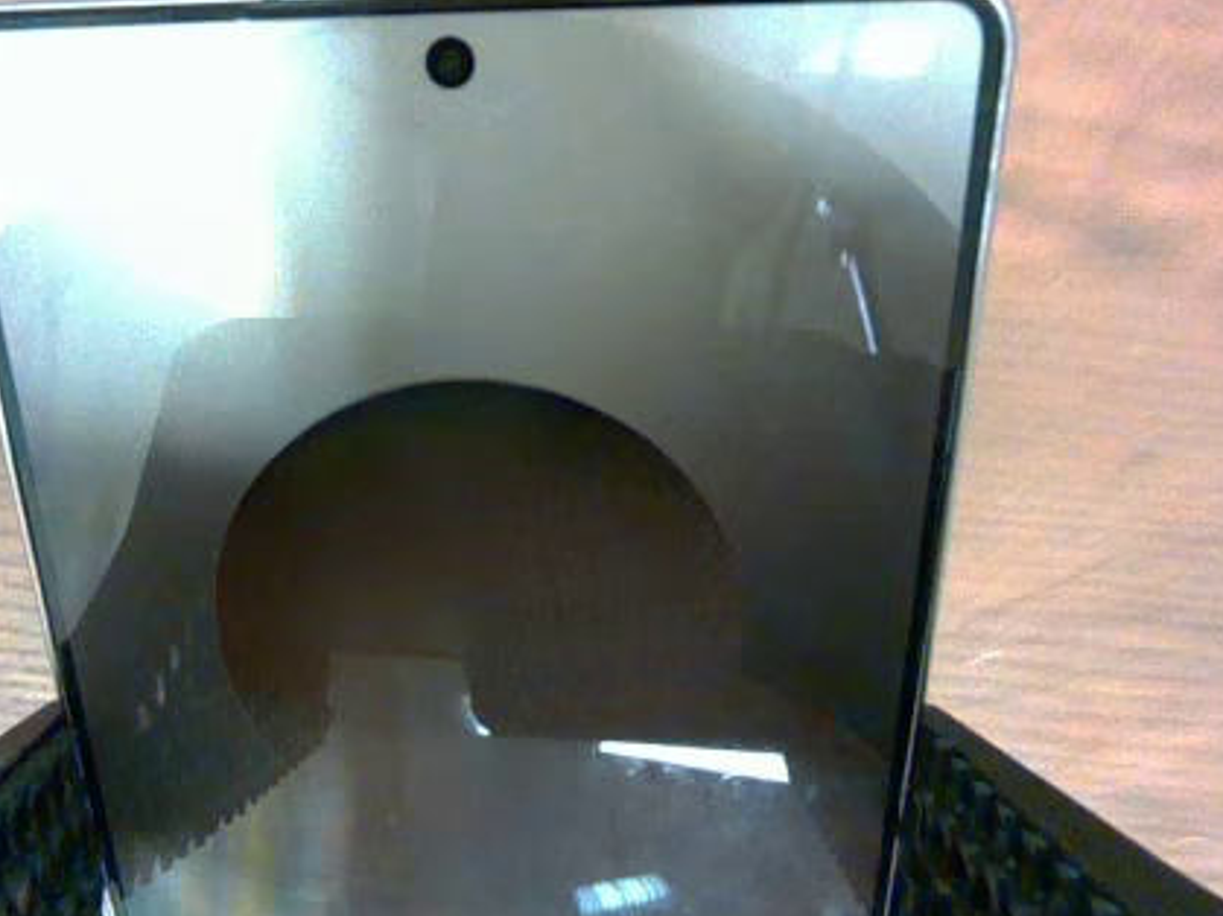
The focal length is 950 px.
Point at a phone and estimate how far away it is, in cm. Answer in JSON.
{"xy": [471, 266], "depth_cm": 6.9}
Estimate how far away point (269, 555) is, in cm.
7.6
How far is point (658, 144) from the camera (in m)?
0.07
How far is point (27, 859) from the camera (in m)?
0.06
